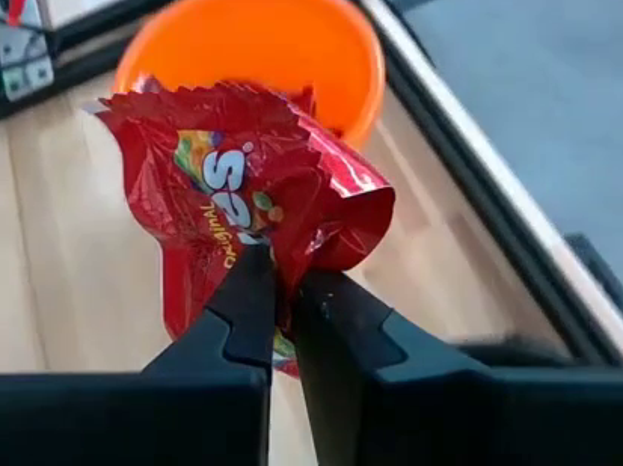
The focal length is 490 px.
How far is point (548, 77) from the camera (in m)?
1.327
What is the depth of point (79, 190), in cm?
44.6
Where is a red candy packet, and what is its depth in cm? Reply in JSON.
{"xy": [242, 178], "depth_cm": 10.7}
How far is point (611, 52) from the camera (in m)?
1.329
